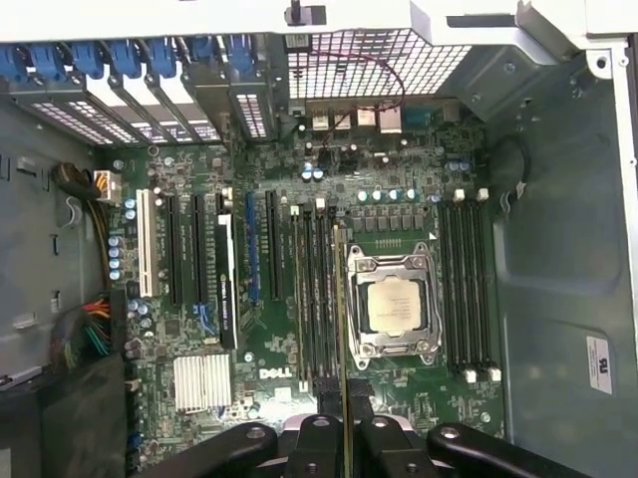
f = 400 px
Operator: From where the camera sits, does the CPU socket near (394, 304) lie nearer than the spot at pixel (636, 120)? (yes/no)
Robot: no
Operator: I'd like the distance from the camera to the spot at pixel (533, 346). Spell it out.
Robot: twenty-nine centimetres
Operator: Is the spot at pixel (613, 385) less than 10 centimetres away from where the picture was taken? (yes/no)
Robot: no
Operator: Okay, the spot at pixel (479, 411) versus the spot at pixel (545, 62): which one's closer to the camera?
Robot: the spot at pixel (545, 62)
